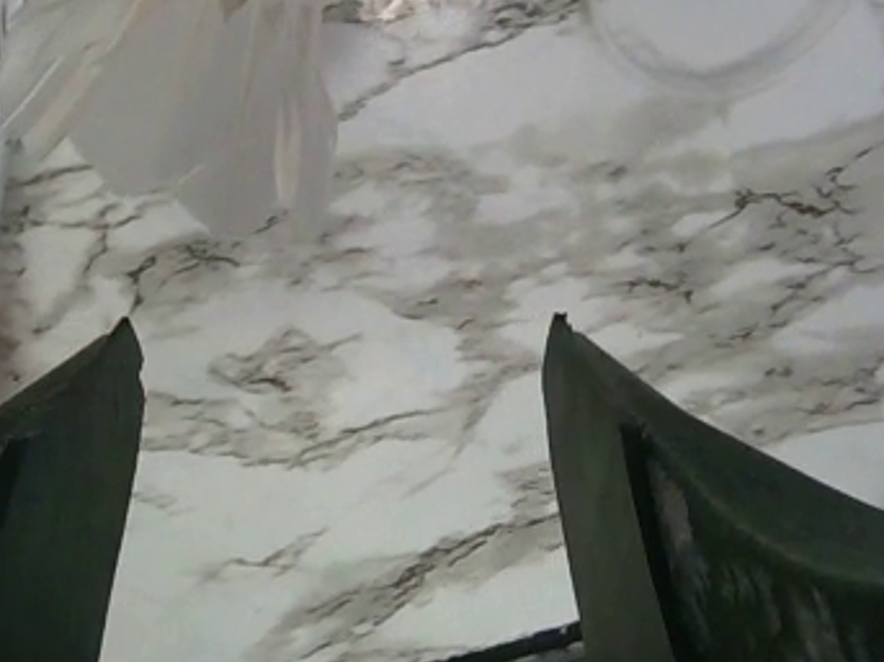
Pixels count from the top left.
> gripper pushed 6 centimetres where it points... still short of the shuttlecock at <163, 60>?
no
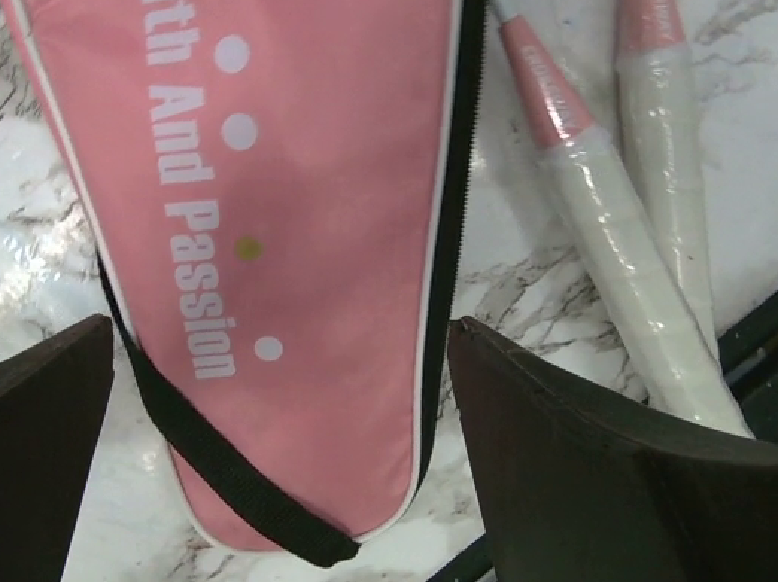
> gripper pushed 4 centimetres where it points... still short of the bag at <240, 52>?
yes
